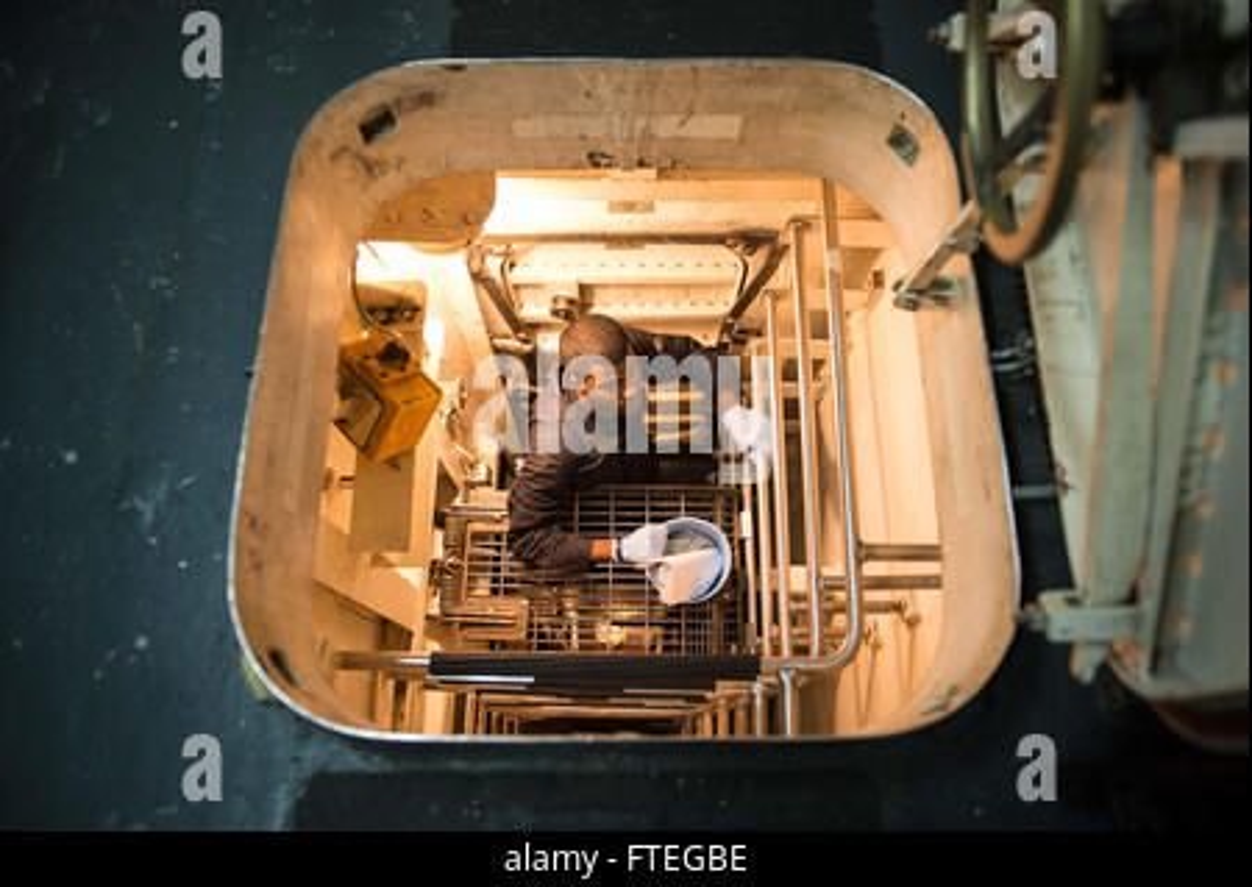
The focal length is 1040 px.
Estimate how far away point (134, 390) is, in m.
1.739
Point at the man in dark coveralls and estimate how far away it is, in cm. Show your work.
Location: (605, 465)
Endpoints: (541, 565), (671, 337)
Size in pixels = √((671 − 541)² + (565 − 337)²) = 262 px
Actual size ≈ 78.3 cm
Depth = focal length × actual size ÷ size in pixels = 1040 × 78.3 ÷ 262 = 310.8 cm
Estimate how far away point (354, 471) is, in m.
2.607
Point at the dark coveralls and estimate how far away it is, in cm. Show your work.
Location: (591, 471)
Endpoints: (518, 557), (708, 348)
Size in pixels = √((708 − 518)² + (557 − 348)²) = 282 px
Actual size ≈ 83.4 cm
Depth = focal length × actual size ÷ size in pixels = 1040 × 83.4 ÷ 282 = 307.6 cm
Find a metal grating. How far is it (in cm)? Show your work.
Location: (610, 585)
Endpoints: (443, 588), (741, 574)
Size in pixels = √((741 − 443)² + (588 − 574)²) = 298 px
Actual size ≈ 90.9 cm
Depth = focal length × actual size ÷ size in pixels = 1040 × 90.9 ÷ 298 = 317.2 cm
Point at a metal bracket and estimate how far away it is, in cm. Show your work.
Location: (1078, 618)
Endpoints: (1022, 613), (1136, 624)
Size in pixels = √((1136 − 1022)² + (624 − 613)²) = 115 px
Actual size ≈ 15.8 cm
Depth = focal length × actual size ÷ size in pixels = 1040 × 15.8 ÷ 115 = 142.9 cm
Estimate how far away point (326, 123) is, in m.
1.884
